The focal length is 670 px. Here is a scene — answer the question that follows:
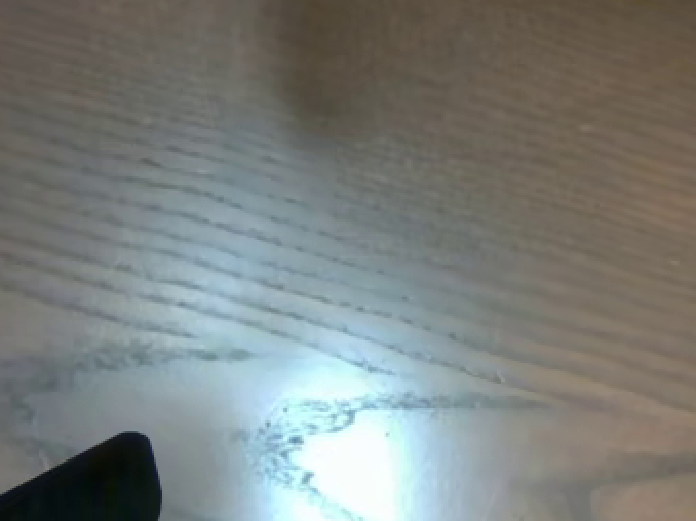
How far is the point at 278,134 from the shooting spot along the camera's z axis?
0.21 metres

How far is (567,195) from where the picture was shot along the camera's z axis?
0.21 meters

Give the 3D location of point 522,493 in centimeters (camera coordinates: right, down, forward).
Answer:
(6.6, 8.8, 24.5)

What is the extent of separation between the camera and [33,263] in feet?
0.72

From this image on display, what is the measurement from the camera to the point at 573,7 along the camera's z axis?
19.6 cm

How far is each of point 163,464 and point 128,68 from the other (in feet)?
0.42

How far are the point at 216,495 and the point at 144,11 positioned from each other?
6.26 inches

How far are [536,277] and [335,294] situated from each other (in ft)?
0.22

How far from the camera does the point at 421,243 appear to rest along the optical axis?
21.8 centimetres

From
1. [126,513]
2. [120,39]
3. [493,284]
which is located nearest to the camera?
[126,513]

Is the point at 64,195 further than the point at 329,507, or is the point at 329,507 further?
the point at 329,507

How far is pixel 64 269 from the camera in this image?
22.1cm

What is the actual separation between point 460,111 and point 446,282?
0.185ft

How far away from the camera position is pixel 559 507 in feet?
0.81

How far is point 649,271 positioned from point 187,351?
0.16 metres

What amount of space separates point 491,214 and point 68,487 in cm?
15.6

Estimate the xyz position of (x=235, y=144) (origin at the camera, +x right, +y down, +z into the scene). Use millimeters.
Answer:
(-33, -35, 210)

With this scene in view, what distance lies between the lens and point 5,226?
0.22m

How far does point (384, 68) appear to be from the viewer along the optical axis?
7.96 inches

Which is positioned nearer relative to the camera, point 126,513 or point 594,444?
point 126,513

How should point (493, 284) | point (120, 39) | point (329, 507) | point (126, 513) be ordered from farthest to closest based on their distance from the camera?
point (329, 507), point (493, 284), point (120, 39), point (126, 513)

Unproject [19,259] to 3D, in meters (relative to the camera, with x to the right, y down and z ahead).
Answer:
(-0.097, -0.001, 0.221)

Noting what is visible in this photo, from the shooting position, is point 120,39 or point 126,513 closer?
point 126,513
